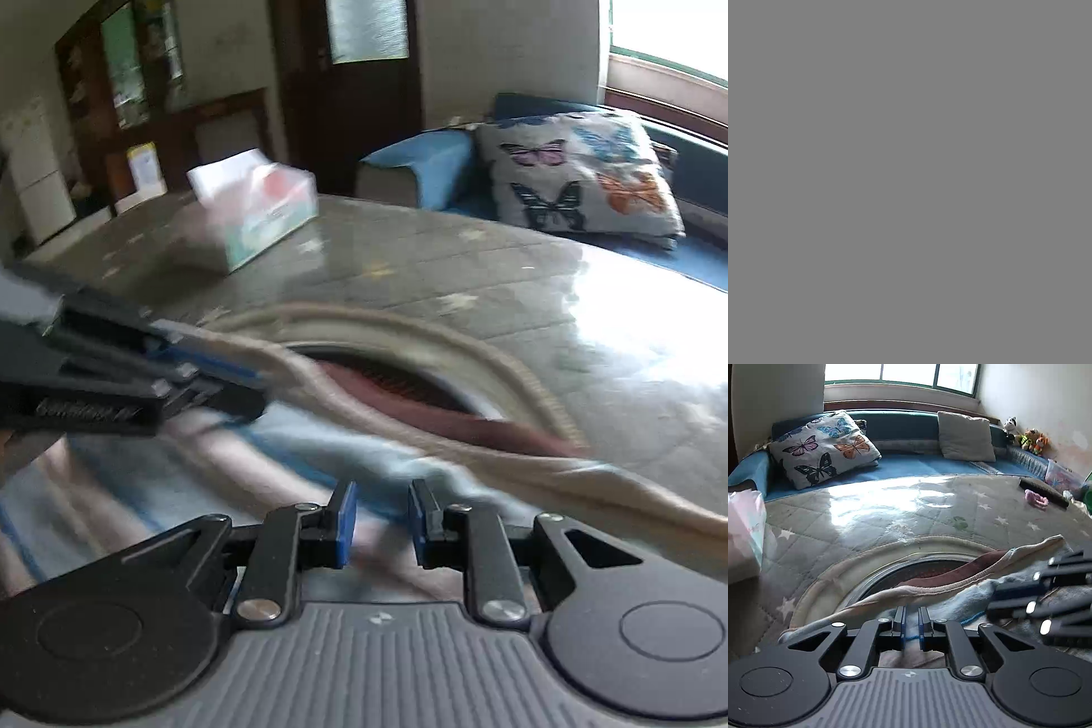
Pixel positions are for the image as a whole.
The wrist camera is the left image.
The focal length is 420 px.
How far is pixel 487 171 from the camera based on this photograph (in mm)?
1254

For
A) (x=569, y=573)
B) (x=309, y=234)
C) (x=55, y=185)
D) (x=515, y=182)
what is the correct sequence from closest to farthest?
(x=569, y=573) → (x=309, y=234) → (x=515, y=182) → (x=55, y=185)

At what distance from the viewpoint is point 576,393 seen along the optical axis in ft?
0.686

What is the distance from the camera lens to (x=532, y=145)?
1.134 meters

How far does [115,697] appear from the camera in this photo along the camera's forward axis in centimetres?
3.2

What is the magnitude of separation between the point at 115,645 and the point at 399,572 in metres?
0.123

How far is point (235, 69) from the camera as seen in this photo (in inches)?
77.63

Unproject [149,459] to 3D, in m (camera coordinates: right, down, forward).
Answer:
(-0.114, 0.049, 0.195)

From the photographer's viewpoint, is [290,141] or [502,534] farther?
[290,141]

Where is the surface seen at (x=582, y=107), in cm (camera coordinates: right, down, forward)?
(80.4, -98.5, 118.9)

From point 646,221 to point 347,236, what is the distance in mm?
1104

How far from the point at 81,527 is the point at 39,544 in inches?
1.25

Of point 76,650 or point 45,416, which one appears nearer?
point 76,650

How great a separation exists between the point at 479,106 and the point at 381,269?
1.646 m

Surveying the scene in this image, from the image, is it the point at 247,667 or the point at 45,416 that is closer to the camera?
the point at 247,667

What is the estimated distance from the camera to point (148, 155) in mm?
3261

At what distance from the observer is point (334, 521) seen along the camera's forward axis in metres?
0.094

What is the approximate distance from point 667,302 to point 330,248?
0.295 meters

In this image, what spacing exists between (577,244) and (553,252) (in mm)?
36

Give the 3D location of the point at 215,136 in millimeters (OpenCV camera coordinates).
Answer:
(-987, -1516, 2341)

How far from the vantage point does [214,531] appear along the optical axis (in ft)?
0.256

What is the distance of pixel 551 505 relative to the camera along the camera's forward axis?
0.514 feet

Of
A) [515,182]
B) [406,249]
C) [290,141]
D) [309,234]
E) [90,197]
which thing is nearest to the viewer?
[406,249]
